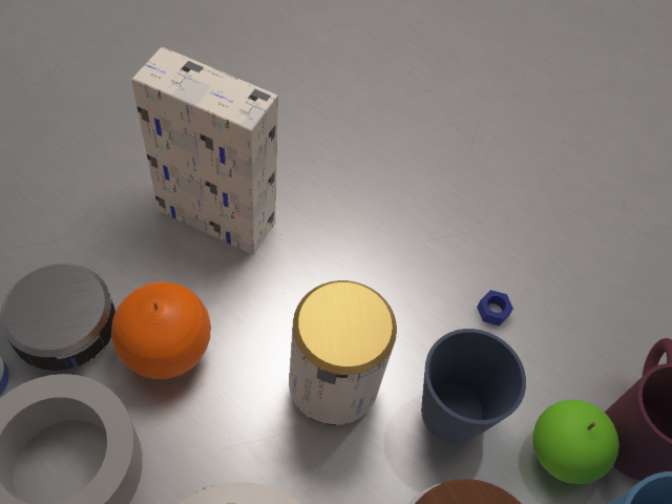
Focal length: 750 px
Need depth of the box at pixel 209,147 from the camera. about 58.0 cm
Need depth of the surface at 67,272 from the camera. about 61.7 cm
Need depth of the surface at 295,377 from the camera. about 56.5 cm
